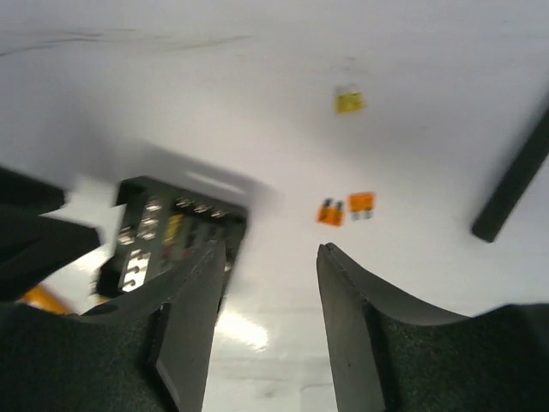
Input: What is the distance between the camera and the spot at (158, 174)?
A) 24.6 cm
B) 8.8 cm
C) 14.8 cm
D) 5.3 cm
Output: A
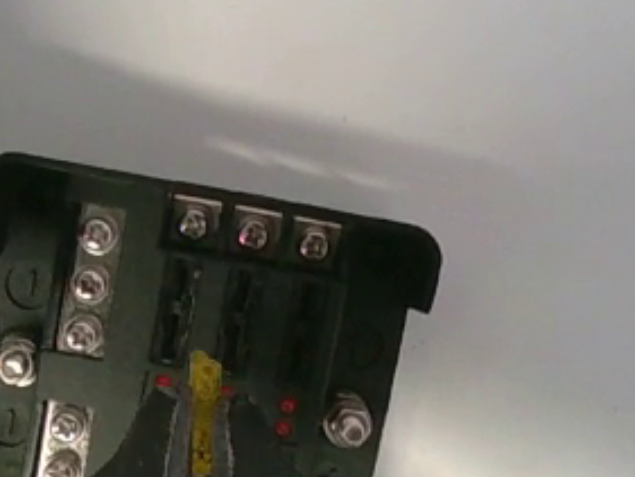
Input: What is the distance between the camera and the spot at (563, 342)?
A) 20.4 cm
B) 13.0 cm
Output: A
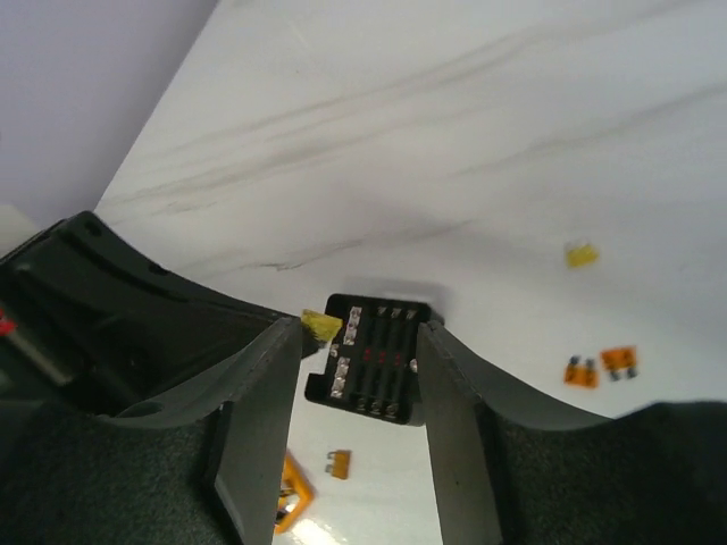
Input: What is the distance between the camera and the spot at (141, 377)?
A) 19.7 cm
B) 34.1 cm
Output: A
